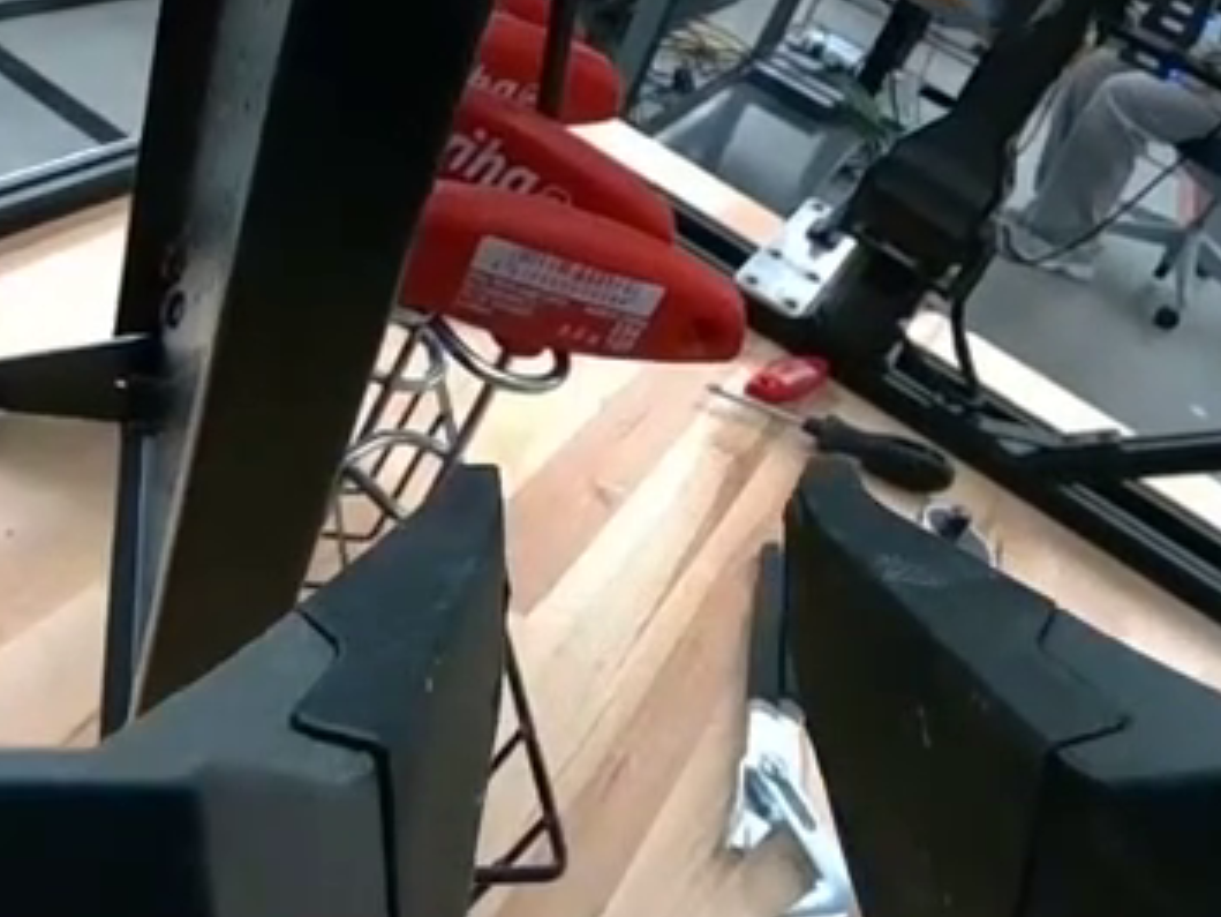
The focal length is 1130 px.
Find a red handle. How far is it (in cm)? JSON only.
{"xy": [524, 268], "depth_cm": 18.4}
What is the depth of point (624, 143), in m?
0.882
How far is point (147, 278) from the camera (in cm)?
45.3
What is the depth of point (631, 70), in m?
2.083
